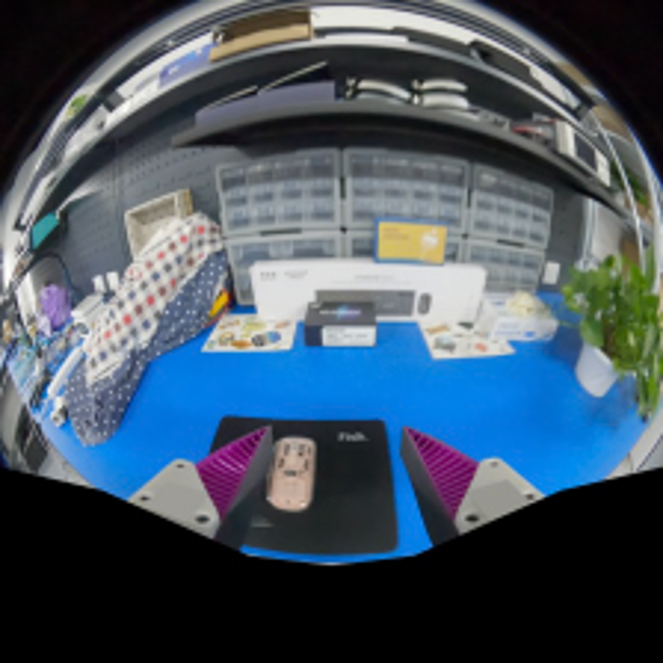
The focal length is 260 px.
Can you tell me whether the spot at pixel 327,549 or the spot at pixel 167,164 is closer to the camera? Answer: The nearer one is the spot at pixel 327,549.
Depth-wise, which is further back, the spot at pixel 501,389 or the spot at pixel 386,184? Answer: The spot at pixel 386,184 is the farther one.
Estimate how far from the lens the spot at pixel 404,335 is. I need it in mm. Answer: Estimated at 555mm.
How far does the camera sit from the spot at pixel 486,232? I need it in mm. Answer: 514mm or so.
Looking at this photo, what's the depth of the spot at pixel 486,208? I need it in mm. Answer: Somewhere near 481mm.
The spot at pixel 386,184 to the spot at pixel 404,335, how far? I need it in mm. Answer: It comes to 334mm.
